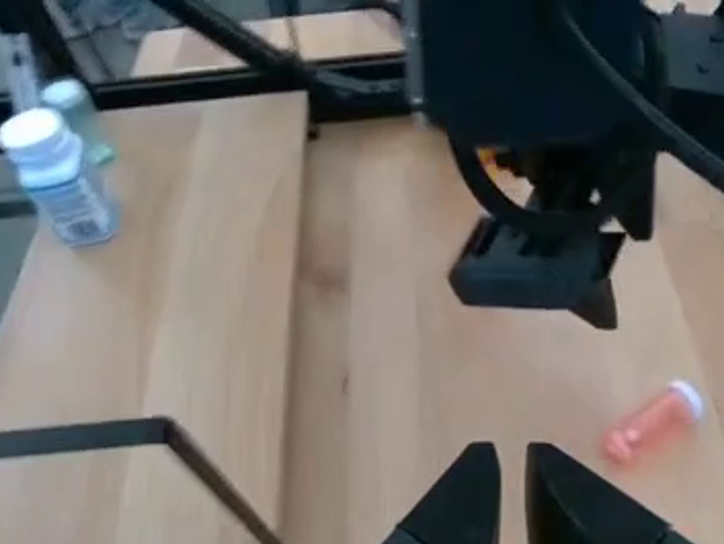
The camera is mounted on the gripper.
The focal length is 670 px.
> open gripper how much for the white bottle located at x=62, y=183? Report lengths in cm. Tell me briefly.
Approximately 4.3 cm.
